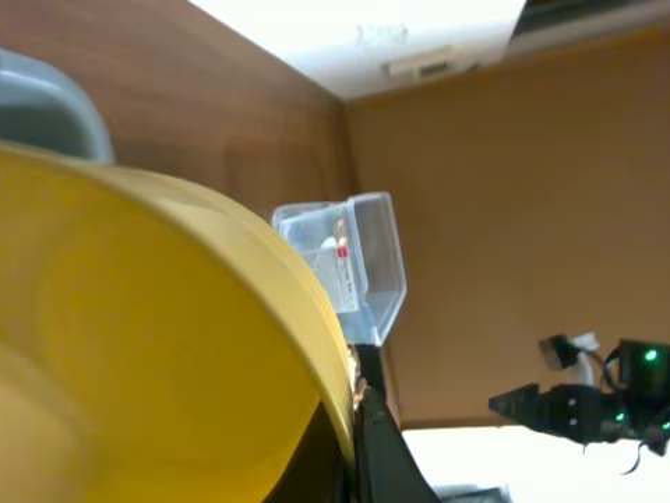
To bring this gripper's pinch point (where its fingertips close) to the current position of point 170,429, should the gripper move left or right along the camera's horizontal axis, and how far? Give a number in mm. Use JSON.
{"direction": "left", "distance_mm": 56}

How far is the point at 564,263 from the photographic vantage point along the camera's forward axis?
3.133 ft

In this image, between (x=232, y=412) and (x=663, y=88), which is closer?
(x=232, y=412)

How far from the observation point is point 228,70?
522 mm

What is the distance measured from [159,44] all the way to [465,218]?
770 mm

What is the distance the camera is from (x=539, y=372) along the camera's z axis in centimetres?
101.0

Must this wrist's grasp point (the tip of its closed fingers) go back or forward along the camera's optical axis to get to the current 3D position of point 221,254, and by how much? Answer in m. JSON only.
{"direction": "back", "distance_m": 0.020}

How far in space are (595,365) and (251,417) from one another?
0.567m

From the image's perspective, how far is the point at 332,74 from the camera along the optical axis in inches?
32.68

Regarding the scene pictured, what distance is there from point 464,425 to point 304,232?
78.8cm

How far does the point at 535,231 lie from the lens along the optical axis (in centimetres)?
96.7

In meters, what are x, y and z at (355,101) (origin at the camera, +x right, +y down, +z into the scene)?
(0.049, -0.357, 1.077)

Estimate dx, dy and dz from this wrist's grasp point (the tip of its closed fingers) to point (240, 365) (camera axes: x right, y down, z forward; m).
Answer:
(-0.031, 0.000, 0.040)

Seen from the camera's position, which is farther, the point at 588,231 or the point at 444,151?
the point at 444,151

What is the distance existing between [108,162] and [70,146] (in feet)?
0.044

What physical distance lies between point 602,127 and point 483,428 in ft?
2.385

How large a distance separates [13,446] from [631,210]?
1.044 m

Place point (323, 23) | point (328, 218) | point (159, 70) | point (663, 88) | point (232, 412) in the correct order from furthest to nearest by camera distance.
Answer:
point (663, 88)
point (323, 23)
point (328, 218)
point (159, 70)
point (232, 412)

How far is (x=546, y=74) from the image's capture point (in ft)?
3.017

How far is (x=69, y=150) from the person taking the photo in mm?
170

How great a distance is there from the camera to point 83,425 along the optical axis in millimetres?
143

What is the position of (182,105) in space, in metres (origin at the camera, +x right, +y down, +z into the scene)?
(-0.140, -0.134, 0.423)

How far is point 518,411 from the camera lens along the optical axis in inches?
22.76

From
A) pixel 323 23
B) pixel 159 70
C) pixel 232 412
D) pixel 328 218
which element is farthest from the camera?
pixel 323 23

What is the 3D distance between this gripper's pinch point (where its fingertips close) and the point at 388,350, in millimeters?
1072

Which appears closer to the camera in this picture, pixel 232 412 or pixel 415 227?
pixel 232 412

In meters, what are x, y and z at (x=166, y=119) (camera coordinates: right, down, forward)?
(-0.144, -0.114, 0.396)
